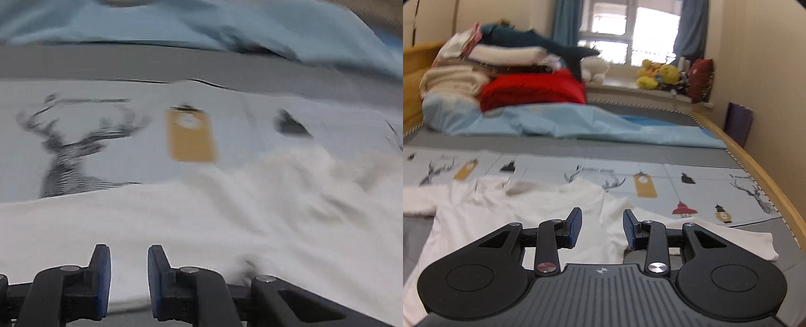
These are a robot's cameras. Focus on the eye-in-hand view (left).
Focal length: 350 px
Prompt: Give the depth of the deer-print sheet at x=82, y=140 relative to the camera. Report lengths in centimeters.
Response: About 43.2 centimeters from the camera.

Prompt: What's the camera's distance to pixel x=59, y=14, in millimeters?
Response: Somewhere near 672 millimeters.

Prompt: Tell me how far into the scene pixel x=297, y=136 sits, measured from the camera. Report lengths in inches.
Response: Somewhere near 20.6 inches.

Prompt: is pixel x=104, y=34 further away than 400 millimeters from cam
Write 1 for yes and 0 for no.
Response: 1

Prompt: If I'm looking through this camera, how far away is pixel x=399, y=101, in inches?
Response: 27.8 inches, roughly.

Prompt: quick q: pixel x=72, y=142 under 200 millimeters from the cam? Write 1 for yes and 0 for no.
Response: 0

